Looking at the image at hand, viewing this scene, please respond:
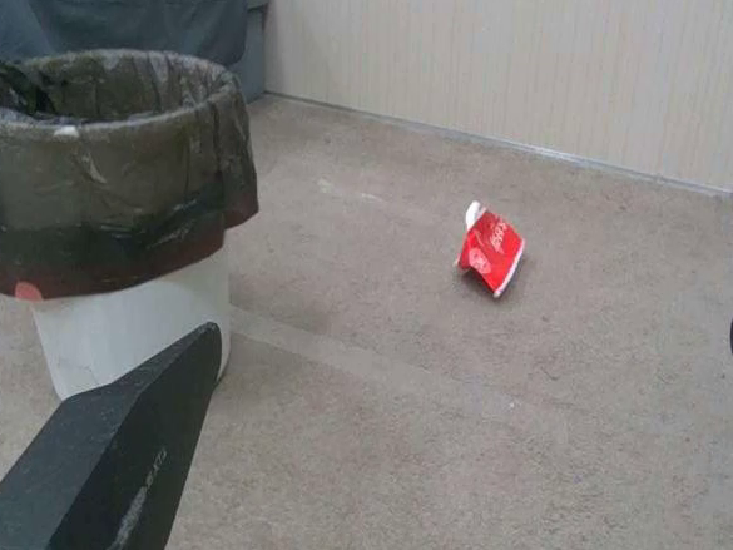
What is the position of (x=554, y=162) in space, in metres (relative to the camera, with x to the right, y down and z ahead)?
(0.438, -0.194, 1.392)

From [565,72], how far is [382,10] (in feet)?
1.497

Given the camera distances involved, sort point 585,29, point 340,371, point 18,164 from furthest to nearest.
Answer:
point 585,29 → point 340,371 → point 18,164

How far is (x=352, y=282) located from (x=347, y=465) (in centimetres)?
33.5

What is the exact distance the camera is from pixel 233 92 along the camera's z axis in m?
0.667

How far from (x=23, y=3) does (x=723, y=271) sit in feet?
3.846

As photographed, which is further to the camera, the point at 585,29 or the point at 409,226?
the point at 585,29

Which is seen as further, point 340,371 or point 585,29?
point 585,29

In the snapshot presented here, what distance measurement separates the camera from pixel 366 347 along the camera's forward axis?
2.598ft

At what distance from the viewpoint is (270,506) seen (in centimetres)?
57.8

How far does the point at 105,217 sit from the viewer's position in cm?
58.1

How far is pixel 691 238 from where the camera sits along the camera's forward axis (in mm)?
1097

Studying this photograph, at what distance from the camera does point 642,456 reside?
630mm

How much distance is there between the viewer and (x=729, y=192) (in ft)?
4.243

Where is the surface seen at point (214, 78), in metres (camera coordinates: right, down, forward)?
(-0.170, -0.167, 0.727)

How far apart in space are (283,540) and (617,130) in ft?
3.697

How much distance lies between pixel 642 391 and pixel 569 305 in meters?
0.196

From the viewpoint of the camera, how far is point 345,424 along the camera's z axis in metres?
0.672

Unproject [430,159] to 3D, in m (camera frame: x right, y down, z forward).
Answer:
(0.146, -0.190, 1.369)

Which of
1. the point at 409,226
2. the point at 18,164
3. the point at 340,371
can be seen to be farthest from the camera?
the point at 409,226

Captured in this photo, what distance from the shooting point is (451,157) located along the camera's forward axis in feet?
4.573

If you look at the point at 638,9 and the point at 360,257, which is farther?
the point at 638,9

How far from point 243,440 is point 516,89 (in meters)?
1.027
